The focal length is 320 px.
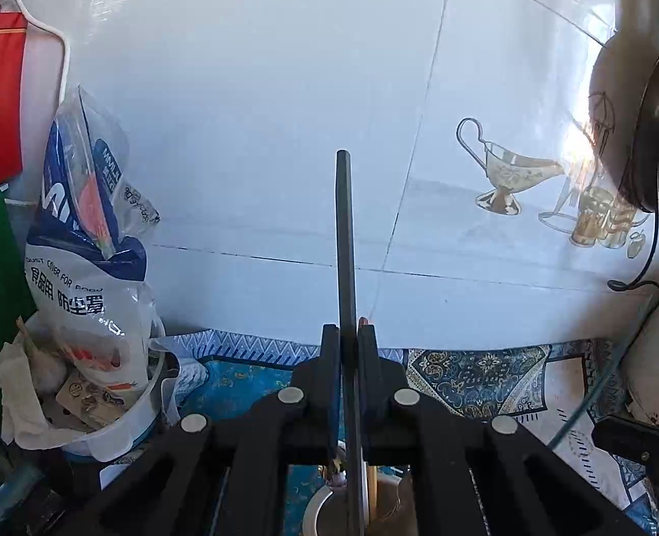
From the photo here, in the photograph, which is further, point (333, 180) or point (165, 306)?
point (165, 306)

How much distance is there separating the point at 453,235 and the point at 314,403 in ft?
0.814

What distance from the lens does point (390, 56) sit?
0.648 feet

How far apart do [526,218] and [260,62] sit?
0.288m

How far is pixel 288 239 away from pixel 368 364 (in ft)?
0.671

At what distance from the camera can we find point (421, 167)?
0.248m

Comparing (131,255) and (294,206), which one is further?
(294,206)

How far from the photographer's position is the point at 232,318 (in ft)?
1.096

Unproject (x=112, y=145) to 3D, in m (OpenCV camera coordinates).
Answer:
(-0.154, -0.083, 0.170)

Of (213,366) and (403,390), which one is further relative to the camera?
(213,366)

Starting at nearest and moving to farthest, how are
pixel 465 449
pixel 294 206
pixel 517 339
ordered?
1. pixel 465 449
2. pixel 294 206
3. pixel 517 339

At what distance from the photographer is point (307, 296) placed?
319 millimetres

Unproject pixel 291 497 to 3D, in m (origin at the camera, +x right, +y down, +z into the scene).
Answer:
(-0.042, 0.229, 0.251)

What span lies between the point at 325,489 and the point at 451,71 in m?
0.336

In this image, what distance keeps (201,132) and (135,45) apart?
10.9 cm

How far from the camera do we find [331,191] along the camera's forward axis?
0.853 ft

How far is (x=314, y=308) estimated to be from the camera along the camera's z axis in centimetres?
32.8

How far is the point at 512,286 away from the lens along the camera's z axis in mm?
321

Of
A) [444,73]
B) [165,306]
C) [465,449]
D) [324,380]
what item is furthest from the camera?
[165,306]

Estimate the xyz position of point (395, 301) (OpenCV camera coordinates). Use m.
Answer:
(0.070, 0.036, 0.326)

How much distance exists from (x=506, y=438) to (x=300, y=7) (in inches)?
10.68

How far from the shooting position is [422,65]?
0.659 ft

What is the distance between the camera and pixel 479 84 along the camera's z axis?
0.675ft
